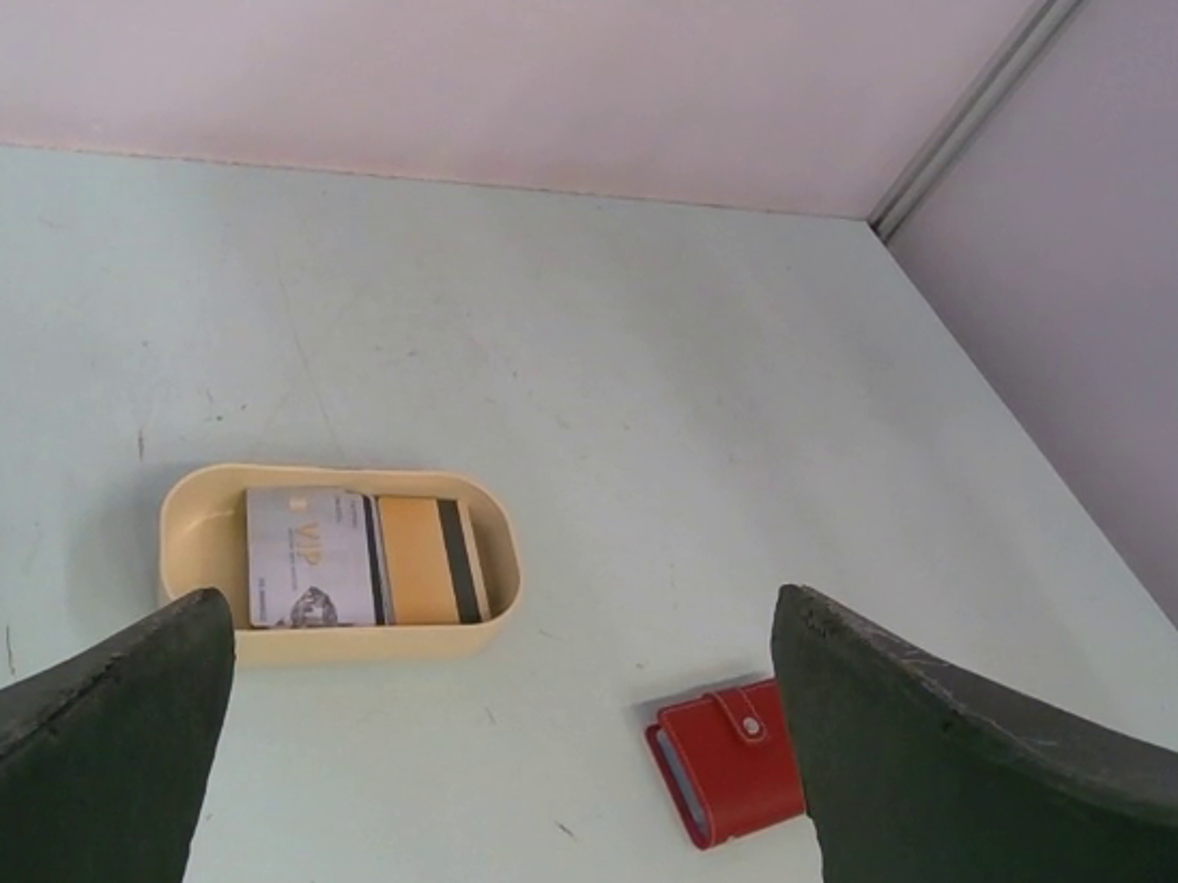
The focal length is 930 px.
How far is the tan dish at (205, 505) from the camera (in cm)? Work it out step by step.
Real size ~ 19.0 cm
Edges: (160, 565), (519, 565)
Apparent size = 519 - 160 = 359 px
Distance from the camera = focal length * real size / apparent size = 930 * 19.0 / 359 = 49.2 cm
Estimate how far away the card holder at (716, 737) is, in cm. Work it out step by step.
Real size ~ 7.5 cm
Edges: (706, 695), (753, 831)
Apparent size = sqrt((753 - 706)**2 + (831 - 695)**2) = 144 px
Distance from the camera = focal length * real size / apparent size = 930 * 7.5 / 144 = 48.4 cm
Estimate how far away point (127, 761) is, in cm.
10.7
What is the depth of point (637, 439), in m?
0.67
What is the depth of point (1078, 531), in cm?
79.5
